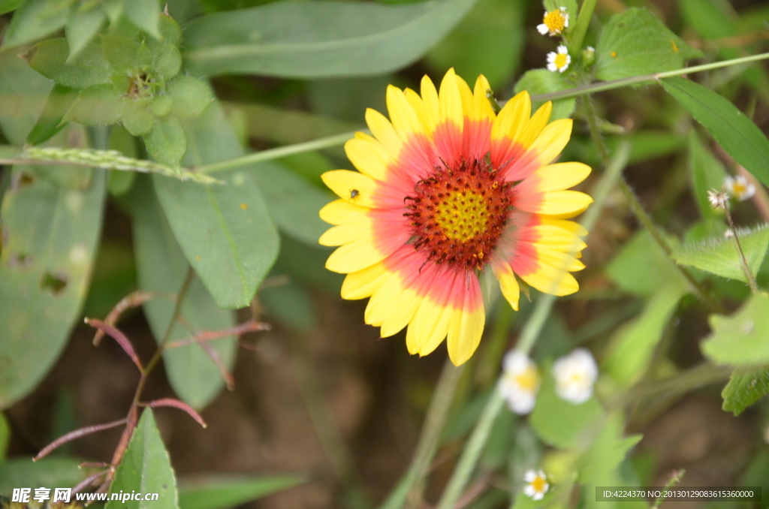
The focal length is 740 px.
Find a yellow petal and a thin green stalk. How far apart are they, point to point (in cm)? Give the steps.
Yellow petal: at (354, 257), depth ≈ 16.0 cm
Thin green stalk: at (643, 212), depth ≈ 16.6 cm
Gap across the image ≈ 6.5 cm
Depth gap = 16.6 - 16.0 = 0.6 cm
Total distance = √(gap across the image² + depth gap²) = √(6.5² + 0.6²) = 6.5 cm
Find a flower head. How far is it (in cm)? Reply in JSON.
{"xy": [453, 212], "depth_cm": 16.3}
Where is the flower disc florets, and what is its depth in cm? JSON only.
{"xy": [459, 214], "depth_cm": 16.3}
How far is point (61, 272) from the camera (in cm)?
19.0
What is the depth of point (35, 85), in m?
0.180
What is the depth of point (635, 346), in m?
0.177
